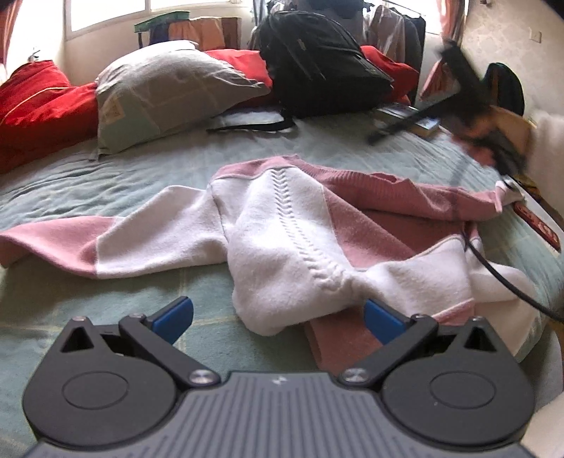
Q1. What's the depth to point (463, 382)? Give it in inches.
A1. 1.9 inches

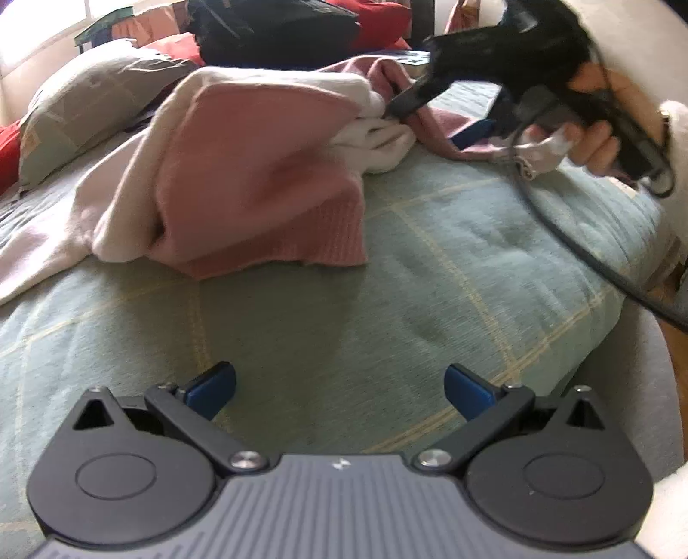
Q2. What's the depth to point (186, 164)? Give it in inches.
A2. 5.3 inches

